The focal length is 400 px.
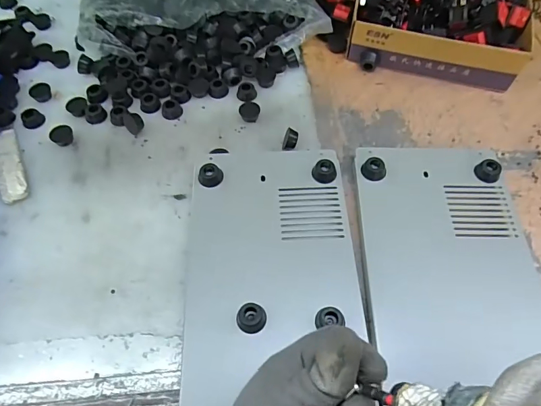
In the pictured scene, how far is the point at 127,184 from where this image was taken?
440 mm

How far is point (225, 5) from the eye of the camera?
50.5 centimetres

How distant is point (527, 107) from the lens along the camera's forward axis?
48.7cm

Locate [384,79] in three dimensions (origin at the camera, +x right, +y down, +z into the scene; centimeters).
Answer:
(14.6, -15.8, 51.3)

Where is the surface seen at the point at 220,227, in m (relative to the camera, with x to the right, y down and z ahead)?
(-0.049, 0.024, 0.397)

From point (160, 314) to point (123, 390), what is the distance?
6.7 cm

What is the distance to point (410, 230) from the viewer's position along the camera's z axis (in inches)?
15.36

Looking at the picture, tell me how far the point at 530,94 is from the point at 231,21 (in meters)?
0.385

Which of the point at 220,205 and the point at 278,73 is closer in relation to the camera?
the point at 220,205

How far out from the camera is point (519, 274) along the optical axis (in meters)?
0.363

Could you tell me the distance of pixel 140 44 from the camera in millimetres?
509

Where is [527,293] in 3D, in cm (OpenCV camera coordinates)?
(22.3, 7.9, 35.1)

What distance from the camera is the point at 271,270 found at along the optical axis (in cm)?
37.2

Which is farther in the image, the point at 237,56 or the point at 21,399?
the point at 237,56

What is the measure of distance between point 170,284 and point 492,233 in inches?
12.24

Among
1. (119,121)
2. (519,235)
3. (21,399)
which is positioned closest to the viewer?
(21,399)

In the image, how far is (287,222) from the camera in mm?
395

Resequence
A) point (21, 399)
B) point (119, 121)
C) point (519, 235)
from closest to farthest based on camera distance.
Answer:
point (21, 399) → point (519, 235) → point (119, 121)

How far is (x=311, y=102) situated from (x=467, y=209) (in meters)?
0.214

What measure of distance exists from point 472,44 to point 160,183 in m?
0.389

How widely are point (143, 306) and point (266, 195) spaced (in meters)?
0.158

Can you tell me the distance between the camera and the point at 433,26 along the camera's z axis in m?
0.492

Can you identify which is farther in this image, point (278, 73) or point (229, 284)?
point (278, 73)
